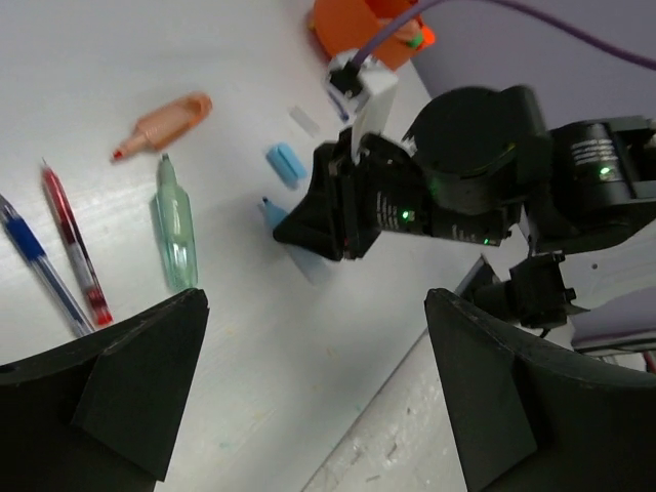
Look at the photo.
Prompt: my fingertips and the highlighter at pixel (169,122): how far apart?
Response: 266 mm

